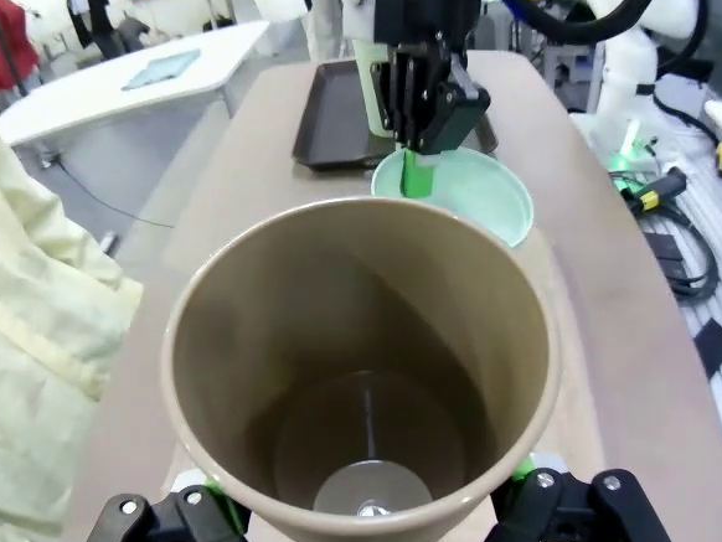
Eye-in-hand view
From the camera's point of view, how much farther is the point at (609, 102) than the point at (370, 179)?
About 7.3 in further away.
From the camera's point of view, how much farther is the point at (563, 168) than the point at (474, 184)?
About 9.2 in further away.
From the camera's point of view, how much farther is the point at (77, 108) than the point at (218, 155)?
About 16.4 in further away.
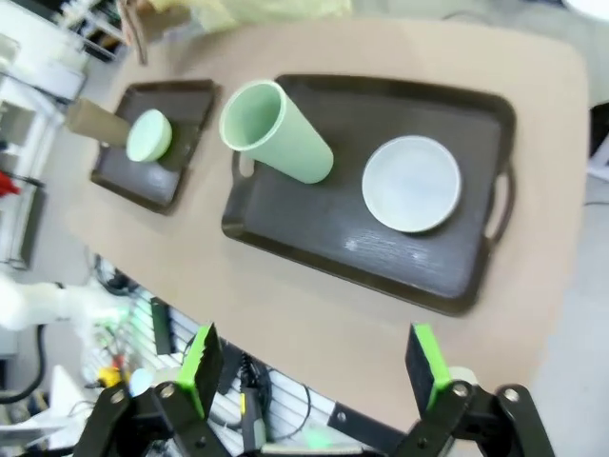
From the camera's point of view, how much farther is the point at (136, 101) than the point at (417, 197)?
About 14.4 in further away.
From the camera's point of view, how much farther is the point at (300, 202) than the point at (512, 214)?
About 5.2 in further away.
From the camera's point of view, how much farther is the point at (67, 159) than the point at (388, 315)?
About 92.5 in further away.
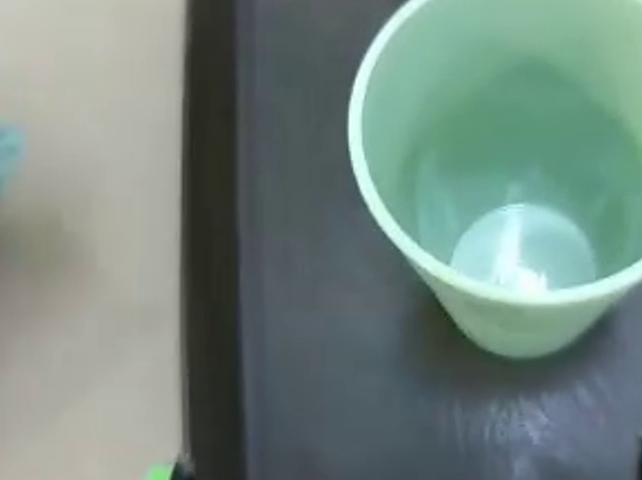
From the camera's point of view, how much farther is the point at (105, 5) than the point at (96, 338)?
About 2.2 in further away.
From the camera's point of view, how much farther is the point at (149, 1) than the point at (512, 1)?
About 8.4 in further away.
